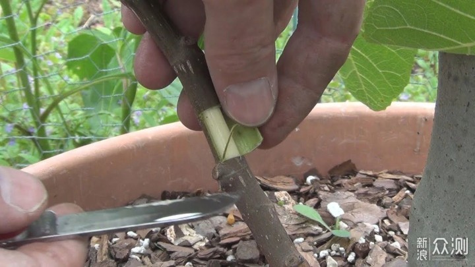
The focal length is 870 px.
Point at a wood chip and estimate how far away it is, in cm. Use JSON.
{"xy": [278, 182], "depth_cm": 50.3}
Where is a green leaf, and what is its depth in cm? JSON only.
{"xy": [377, 72], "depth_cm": 41.2}
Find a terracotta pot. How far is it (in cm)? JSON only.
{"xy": [195, 162], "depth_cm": 49.1}
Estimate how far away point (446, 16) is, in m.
0.329
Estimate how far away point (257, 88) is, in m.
0.344
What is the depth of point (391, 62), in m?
0.406
